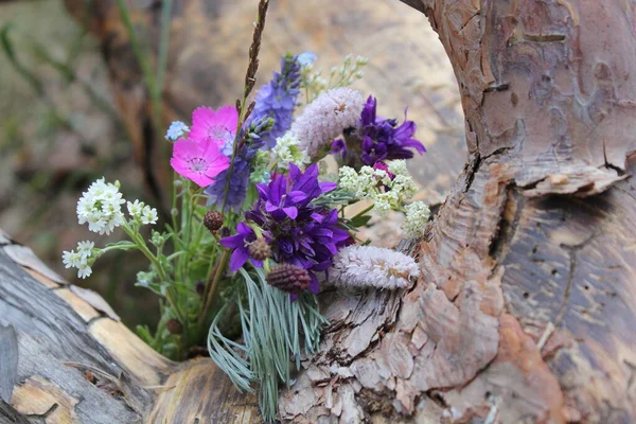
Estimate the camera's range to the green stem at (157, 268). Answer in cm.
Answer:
Depth: 39.8 cm.
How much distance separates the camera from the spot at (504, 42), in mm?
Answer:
Roughly 350 mm from the viewpoint.
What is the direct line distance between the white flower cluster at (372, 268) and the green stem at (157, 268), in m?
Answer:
Roughly 0.102 m in a straight line.
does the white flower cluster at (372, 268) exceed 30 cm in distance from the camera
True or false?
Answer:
true
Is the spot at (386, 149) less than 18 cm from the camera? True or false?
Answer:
false
